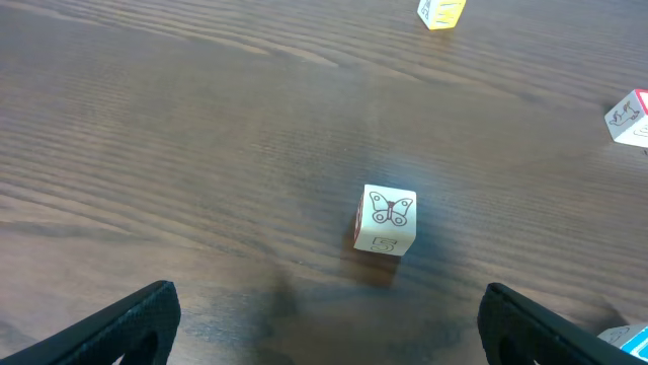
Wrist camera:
(1) For alignment with the butterfly block near <386, 216>, what lateral step should the arm take?
Solution: 1.3 inches to the right
(2) would 6.5 inches of forward travel leave the gripper short of the butterfly block near <386, 216>
Answer yes or no.
Solution: no
